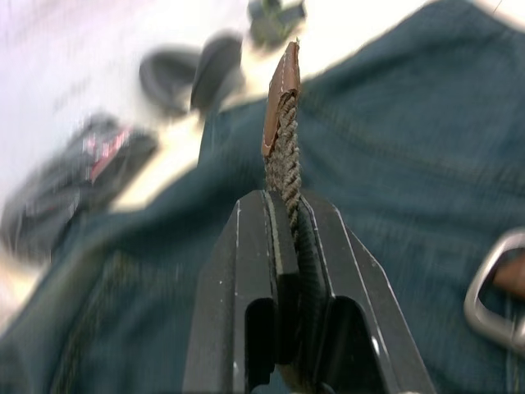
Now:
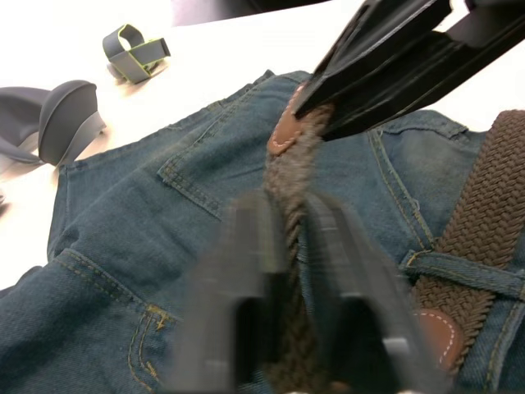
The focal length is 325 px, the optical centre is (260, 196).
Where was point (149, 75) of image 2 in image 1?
[284, 36]
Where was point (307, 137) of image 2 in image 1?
moved
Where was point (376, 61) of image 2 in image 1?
out of view
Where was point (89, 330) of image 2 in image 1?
hidden
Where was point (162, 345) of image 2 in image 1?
hidden
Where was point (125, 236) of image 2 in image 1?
hidden
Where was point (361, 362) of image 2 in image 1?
on the gripper
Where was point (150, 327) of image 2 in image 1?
hidden
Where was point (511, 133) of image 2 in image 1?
out of view
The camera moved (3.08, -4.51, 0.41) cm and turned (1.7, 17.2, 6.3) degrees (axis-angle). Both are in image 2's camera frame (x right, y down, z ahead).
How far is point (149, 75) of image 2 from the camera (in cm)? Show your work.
Match in image 1: (284, 36)
Lens distortion: small
Without the rotation = (284, 36) rotated by (-1.7, -17.2, -6.3) degrees = (168, 47)
Shift in y = 47 - 75 = -28 px
Pixels from centre = 47 - 196 = -149 px
Depth = (focal length * move down - pixels from centre * move ahead) / shift = (325 * (-4.51) - (-149) * 0.41) / (-28) = (-1465.75 - (-61.09)) / (-28) = -1404.66 / (-28) = 50.2 cm
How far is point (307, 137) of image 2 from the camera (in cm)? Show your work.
Match in image 1: it moved, so can't triangulate
Depth by eye: about 9.3 cm
